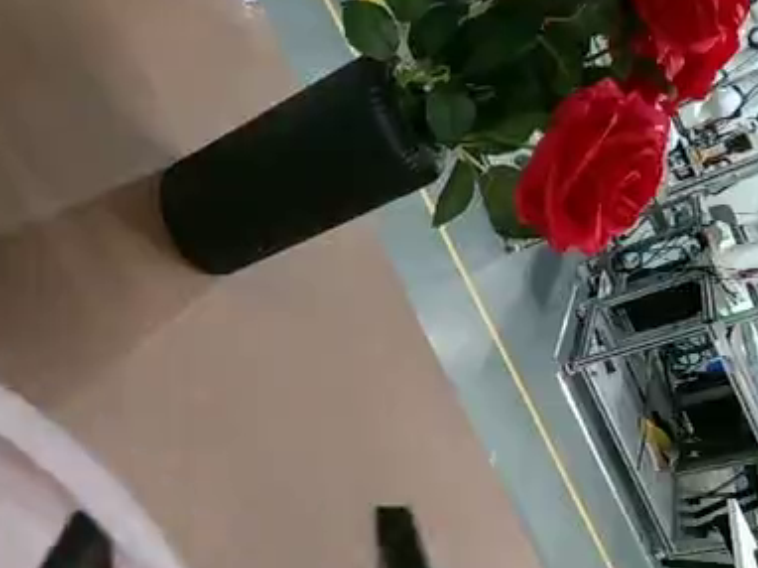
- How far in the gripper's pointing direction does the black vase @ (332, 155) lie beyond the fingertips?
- 13.7 inches
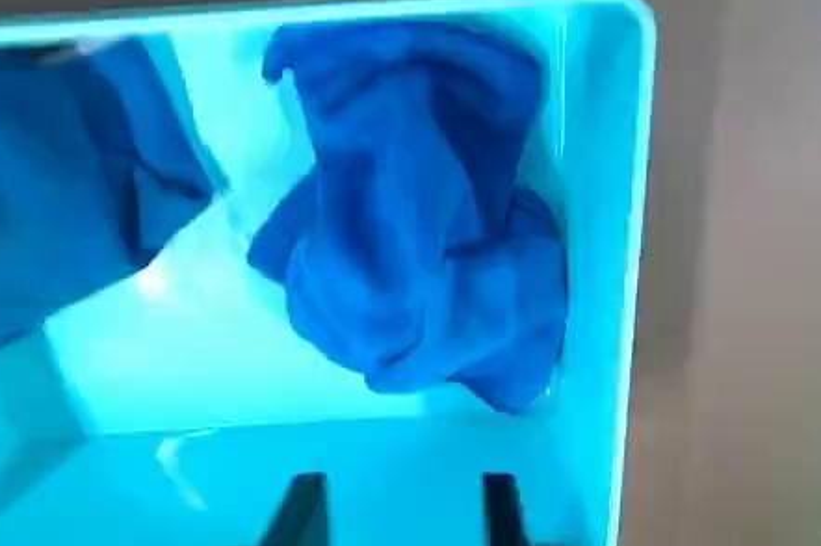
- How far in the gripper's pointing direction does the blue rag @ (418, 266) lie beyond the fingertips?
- 5.4 inches
